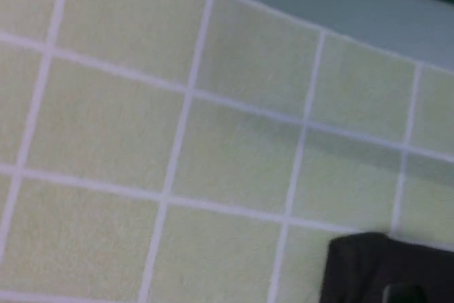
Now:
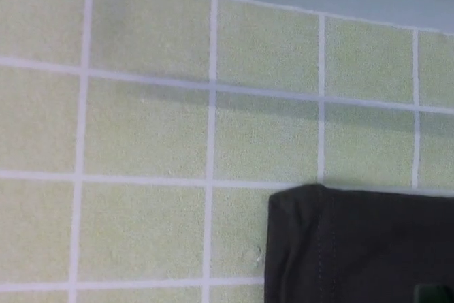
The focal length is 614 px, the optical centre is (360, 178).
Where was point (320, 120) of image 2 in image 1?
[401, 170]
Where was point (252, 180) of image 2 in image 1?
[327, 222]
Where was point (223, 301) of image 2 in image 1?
out of view
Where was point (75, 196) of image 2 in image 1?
[157, 216]
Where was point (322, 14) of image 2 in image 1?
[419, 64]
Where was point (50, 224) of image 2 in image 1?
[129, 241]
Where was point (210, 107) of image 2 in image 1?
[299, 143]
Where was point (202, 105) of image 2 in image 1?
[292, 140]
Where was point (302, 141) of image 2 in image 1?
[382, 189]
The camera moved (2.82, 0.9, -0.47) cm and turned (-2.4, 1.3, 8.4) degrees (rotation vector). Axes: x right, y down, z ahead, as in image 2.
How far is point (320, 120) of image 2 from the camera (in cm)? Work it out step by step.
Match in image 1: (401, 170)
Lens distortion: small
Without the rotation = (401, 170) rotated by (2.4, -1.3, -8.4) degrees = (384, 139)
Disparity in x = 384 - 320 = 64 px
Pixels from centre = 384 - 360 = 24 px
Depth = (focal length × move right - pixels from centre × move ahead) / disparity = (614 × 2.82 - 24 × (-0.47)) / 64 = (1731.48 - (-11.28)) / 64 = 1742.76 / 64 = 27.2 cm
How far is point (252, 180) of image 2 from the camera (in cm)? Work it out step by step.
Match in image 1: (327, 222)
Lens distortion: small
Without the rotation = (327, 222) rotated by (2.4, -1.3, -8.4) degrees = (318, 202)
Disparity in x = 318 - 252 = 66 px
Pixels from centre = 318 - 360 = -42 px
Depth = (focal length × move right - pixels from centre × move ahead) / disparity = (614 × 2.82 - (-42) × (-0.47)) / 66 = (1731.48 - 19.74) / 66 = 1711.74 / 66 = 25.9 cm
